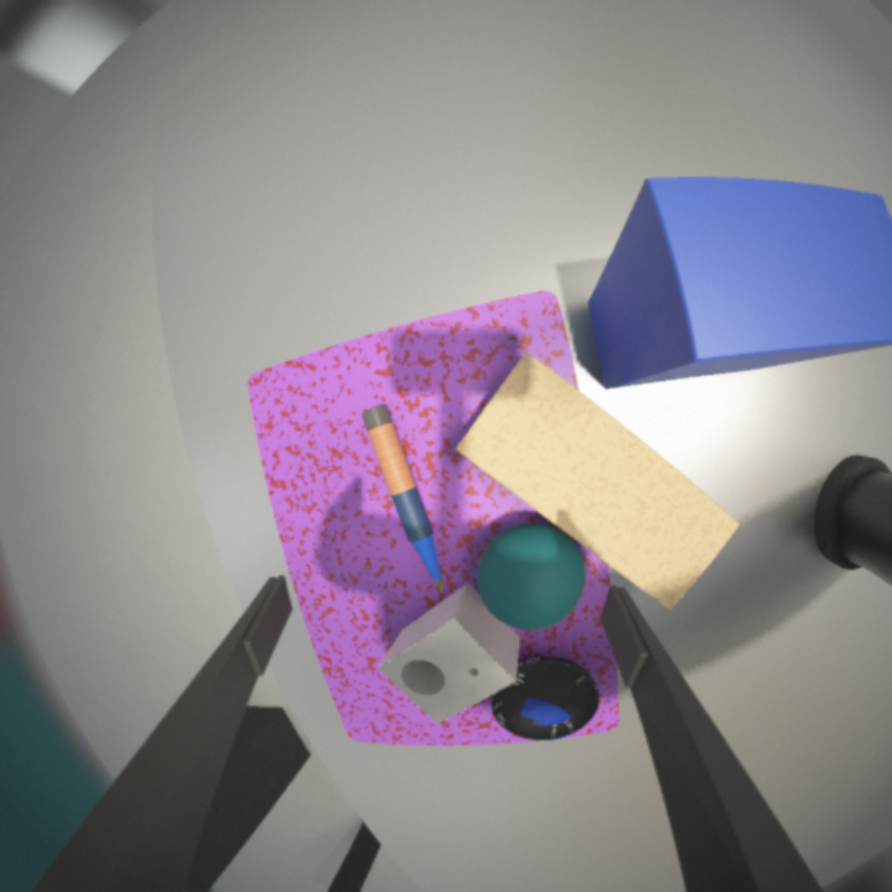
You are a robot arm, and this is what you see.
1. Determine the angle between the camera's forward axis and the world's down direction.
13 deg.
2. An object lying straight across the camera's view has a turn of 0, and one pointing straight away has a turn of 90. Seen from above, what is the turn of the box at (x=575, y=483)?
36 deg.
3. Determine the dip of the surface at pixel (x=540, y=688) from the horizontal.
0 deg.
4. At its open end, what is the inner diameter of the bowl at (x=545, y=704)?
78 mm.
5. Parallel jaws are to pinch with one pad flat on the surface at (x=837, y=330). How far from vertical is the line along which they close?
0 deg.
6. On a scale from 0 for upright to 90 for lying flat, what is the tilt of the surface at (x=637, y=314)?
0 deg.
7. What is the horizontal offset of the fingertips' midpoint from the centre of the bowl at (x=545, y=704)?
152 mm.
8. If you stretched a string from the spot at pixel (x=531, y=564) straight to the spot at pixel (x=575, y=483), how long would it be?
50 mm.
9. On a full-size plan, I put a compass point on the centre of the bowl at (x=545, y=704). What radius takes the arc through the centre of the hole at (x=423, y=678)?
91 mm.
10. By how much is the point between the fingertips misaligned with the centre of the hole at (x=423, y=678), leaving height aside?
111 mm.
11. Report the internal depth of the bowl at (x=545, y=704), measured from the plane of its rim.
23 mm.
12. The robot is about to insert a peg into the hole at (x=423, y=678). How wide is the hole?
29 mm.
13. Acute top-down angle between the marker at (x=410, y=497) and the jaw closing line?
68 deg.
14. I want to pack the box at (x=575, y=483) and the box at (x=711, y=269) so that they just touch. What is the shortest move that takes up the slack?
15 mm.
